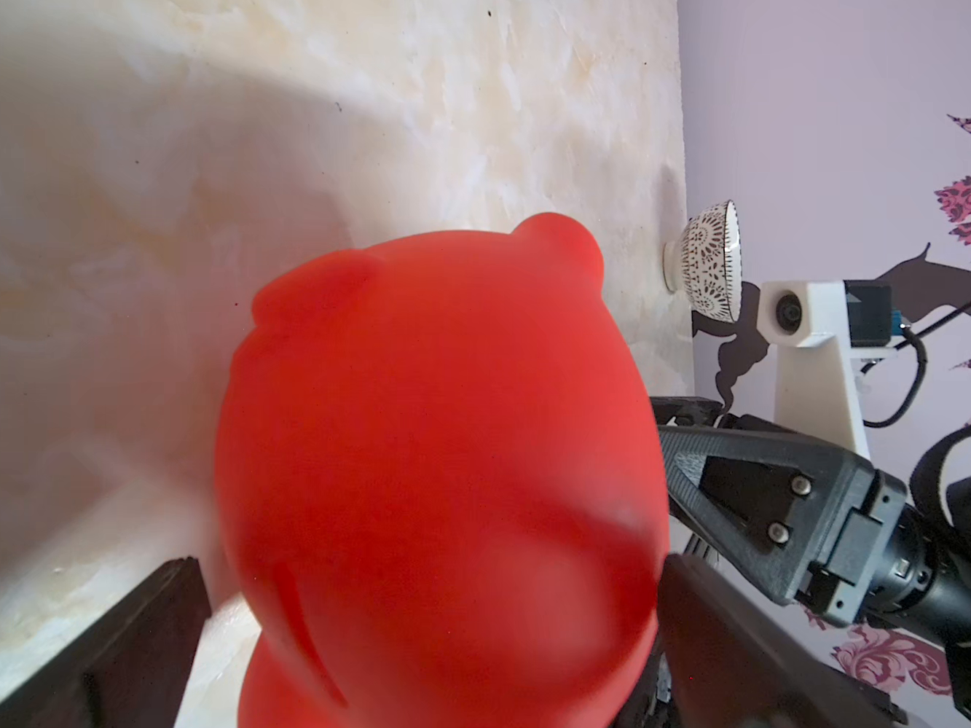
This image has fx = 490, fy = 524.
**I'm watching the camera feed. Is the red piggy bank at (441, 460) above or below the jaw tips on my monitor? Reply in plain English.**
In the photo, the red piggy bank at (441, 460) is above the jaw tips.

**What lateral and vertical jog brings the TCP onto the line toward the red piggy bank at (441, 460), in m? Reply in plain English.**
The alignment correction needed for the red piggy bank at (441, 460) in the gripper's frame is 0.003 metres right and 0.030 metres up.

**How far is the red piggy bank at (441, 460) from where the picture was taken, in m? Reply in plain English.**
From the viewpoint of this photo, the red piggy bank at (441, 460) is 0.083 metres away.

